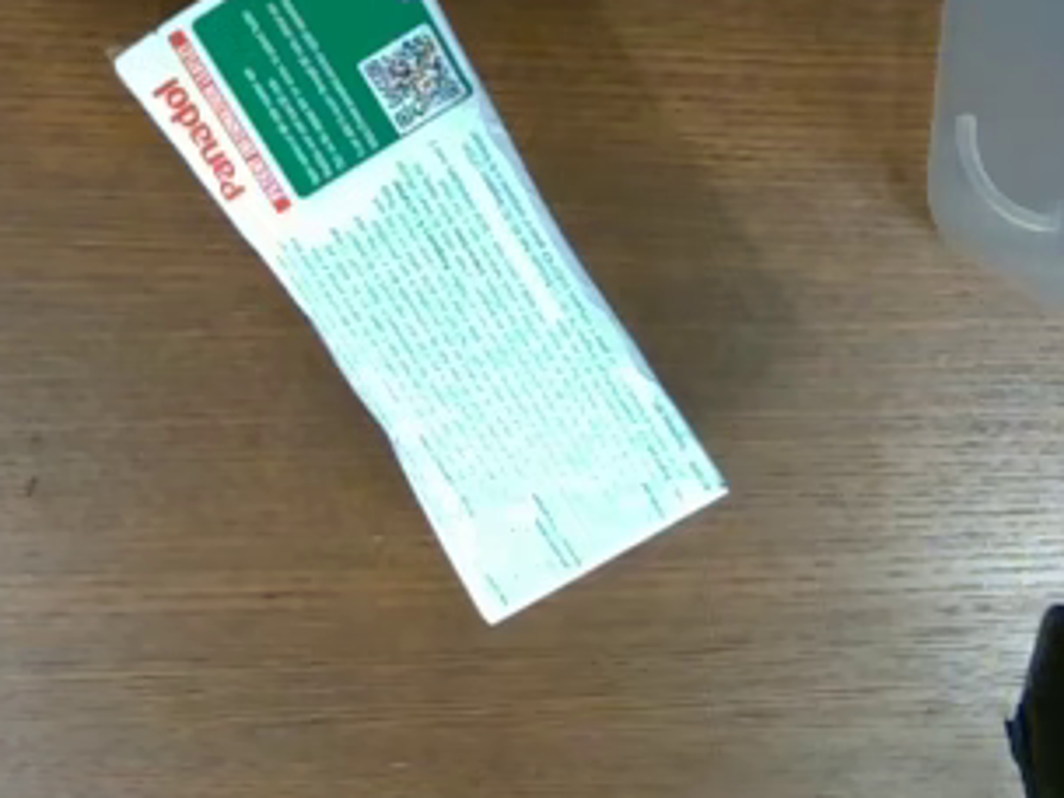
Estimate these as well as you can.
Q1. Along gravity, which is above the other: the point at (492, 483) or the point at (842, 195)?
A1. The point at (492, 483) is higher.

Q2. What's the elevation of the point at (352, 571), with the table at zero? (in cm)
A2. Its height is 0.0 cm.

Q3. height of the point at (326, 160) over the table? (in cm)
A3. Its height is 3.0 cm.

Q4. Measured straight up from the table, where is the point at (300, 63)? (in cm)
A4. It's 2.9 cm up.

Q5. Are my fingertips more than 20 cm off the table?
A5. no

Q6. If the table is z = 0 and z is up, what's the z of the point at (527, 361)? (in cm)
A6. Its height is 3.1 cm.

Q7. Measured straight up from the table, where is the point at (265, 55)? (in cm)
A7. Its height is 2.9 cm.

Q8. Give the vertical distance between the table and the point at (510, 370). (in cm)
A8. It's 3.1 cm up.

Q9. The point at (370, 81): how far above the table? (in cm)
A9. Its height is 2.9 cm.

